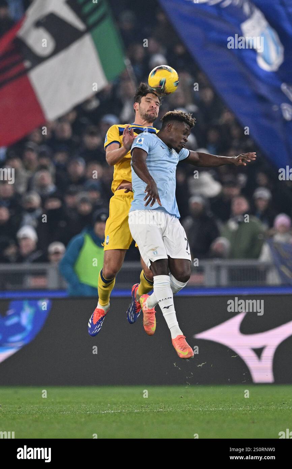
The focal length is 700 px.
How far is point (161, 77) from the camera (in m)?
6.820
